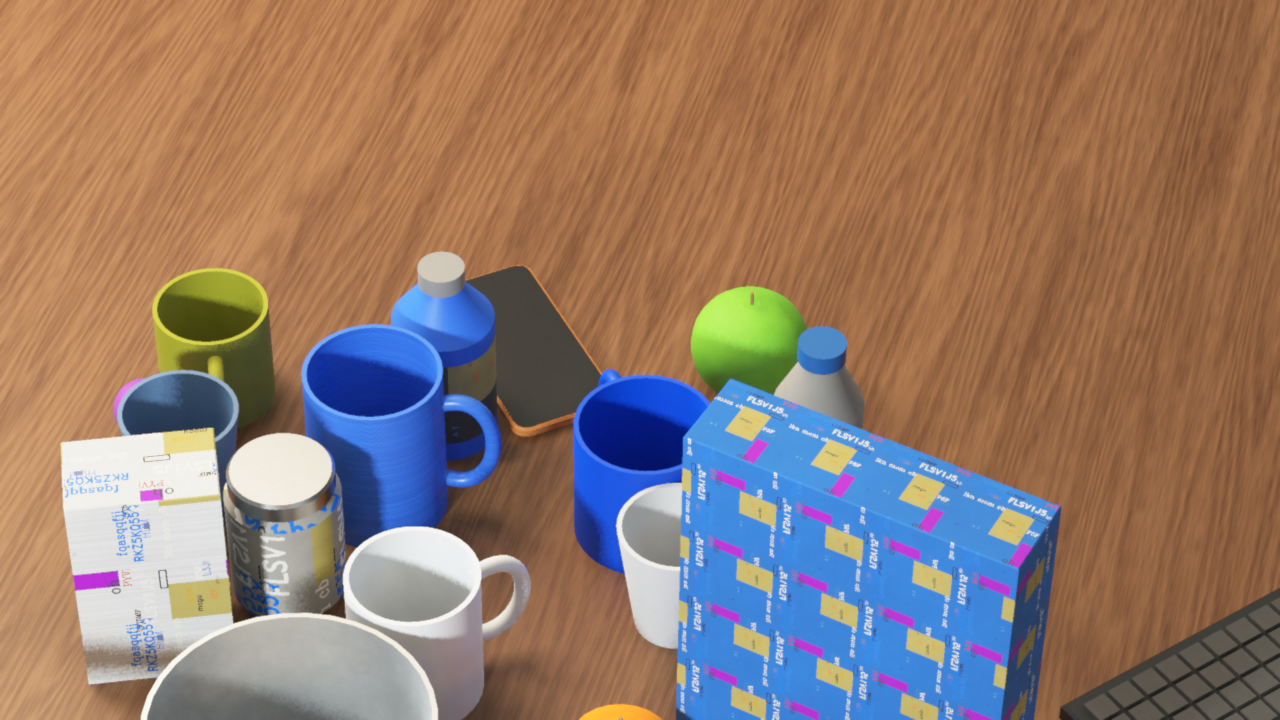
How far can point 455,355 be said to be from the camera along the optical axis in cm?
222.3

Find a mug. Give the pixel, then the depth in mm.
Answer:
(392,448), 2166 mm

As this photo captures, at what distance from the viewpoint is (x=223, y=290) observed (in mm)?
2314

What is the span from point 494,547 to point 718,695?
0.253 metres

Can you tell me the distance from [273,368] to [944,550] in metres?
0.625

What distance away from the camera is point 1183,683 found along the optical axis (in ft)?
6.968

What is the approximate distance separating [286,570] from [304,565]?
11 mm

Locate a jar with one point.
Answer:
(285, 526)

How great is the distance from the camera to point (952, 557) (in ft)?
6.085

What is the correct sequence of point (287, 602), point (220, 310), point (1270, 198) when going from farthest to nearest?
1. point (1270, 198)
2. point (220, 310)
3. point (287, 602)

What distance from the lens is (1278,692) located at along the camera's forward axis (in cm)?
211.9

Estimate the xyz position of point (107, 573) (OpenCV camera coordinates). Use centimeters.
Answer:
(-31.8, 12.7, 207.3)

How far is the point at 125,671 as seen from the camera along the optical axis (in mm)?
2133

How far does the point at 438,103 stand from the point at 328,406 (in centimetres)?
39.6

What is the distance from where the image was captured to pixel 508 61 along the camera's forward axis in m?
2.599

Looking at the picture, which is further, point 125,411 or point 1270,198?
point 1270,198

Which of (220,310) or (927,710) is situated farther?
(220,310)

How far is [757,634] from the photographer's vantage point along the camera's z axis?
1977 millimetres

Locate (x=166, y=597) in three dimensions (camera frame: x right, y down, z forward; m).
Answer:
(-0.285, 0.143, 2.095)
